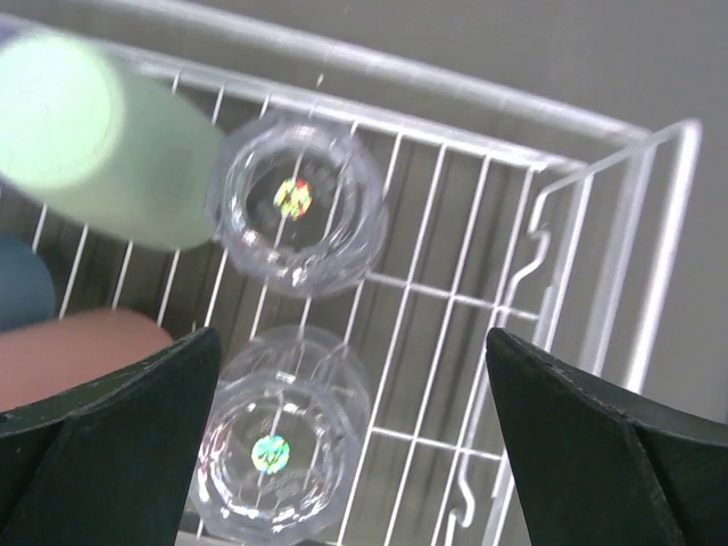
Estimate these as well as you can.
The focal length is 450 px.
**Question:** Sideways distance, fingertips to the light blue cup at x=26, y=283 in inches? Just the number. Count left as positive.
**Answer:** 6.7

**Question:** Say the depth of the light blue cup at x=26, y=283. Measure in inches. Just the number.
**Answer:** 9.0

